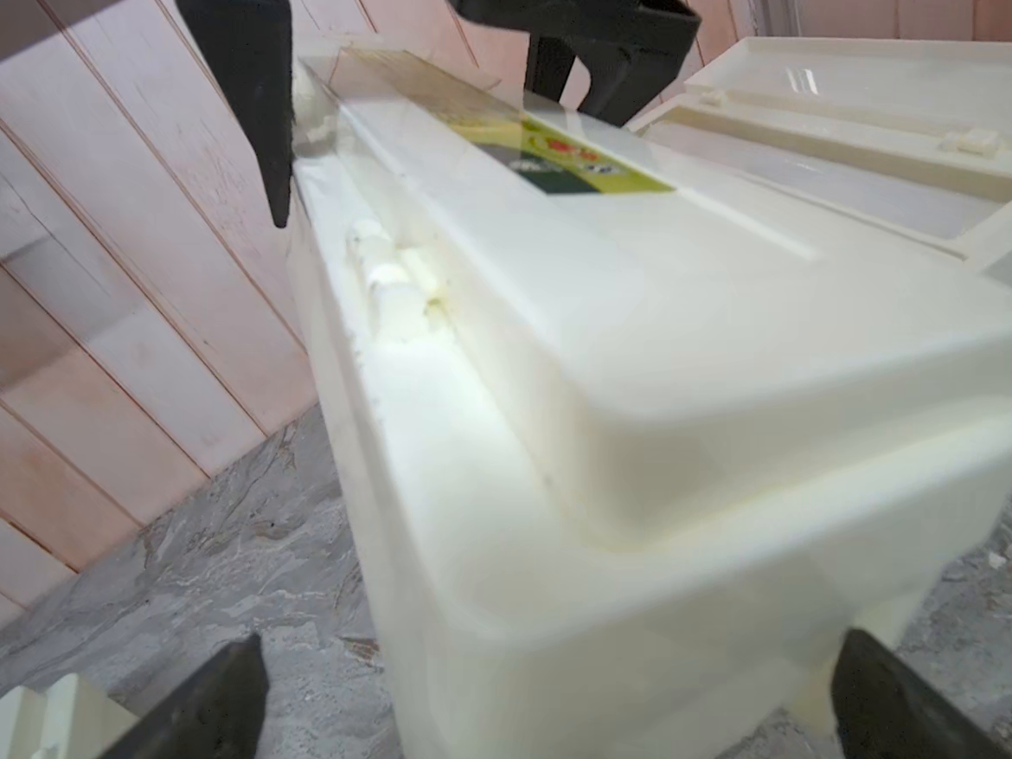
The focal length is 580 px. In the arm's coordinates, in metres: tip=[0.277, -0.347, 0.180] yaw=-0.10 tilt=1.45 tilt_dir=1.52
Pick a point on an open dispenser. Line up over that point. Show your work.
Open dispenser: pixel (988, 160)
Spot straight below the gripper: (546, 659)
Error right in the picture ~ 0.199 m
Error up in the picture ~ 0.229 m
Picture right, in the arm's axes = (cos(yaw), sin(yaw)) = (cos(-0.10), sin(-0.10)) = (0.995, -0.100)
Picture up, in the arm's axes = (-sin(yaw), cos(yaw)) = (0.100, 0.995)
Move = error right * picture right + error up * picture up = 0.199 * (0.995, -0.100) + 0.229 * (0.100, 0.995) = (0.221, 0.208) m
Goal = tip + move = (0.277, -0.347) + (0.221, 0.208) = (0.498, -0.139) m
Distance to move = sqrt(0.221**2 + 0.208**2) = 0.303 m
Already lined up (within 0.02 m)? 0.303 >= 0.02, so no
